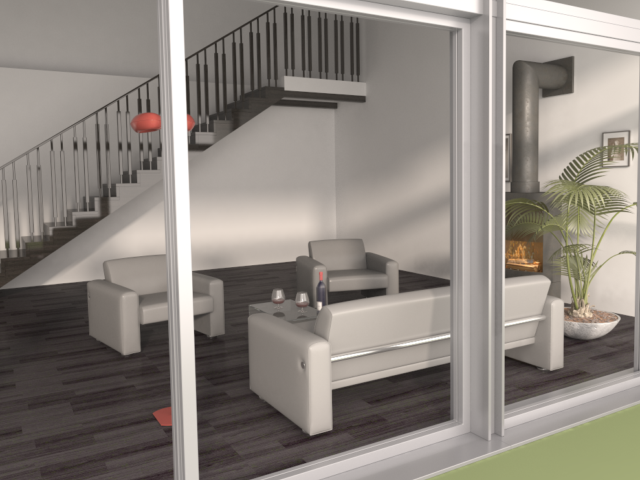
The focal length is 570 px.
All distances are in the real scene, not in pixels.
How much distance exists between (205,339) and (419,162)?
14.8 ft

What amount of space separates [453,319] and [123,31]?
8.27 metres

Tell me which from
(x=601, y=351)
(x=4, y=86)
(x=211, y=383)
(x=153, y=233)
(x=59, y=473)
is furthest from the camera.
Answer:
(x=153, y=233)

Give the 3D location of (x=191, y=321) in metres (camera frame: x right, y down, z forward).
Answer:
(-0.50, 0.32, 2.23)

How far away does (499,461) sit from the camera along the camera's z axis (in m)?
2.87

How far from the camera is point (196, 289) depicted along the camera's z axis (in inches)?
208

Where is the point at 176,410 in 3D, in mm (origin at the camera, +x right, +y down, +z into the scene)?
(-572, 681, 2314)

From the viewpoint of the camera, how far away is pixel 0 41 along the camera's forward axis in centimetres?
843

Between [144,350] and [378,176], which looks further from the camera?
[378,176]

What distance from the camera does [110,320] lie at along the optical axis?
15.6 ft

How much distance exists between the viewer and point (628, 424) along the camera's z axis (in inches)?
129

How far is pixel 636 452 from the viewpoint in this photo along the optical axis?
2.94 meters

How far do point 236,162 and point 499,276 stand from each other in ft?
22.8

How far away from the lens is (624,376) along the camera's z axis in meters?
3.81

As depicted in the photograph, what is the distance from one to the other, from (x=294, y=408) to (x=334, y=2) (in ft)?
7.01

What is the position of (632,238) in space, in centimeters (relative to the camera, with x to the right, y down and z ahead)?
(308, -2, 567)

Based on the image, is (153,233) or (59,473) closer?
(59,473)

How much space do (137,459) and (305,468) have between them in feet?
2.96

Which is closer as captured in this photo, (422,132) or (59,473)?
(59,473)

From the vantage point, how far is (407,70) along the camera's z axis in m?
8.43

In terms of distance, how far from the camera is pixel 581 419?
3.30 metres

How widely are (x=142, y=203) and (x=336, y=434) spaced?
6.38 metres

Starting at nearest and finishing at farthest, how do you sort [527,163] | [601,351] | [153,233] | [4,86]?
[601,351]
[527,163]
[4,86]
[153,233]
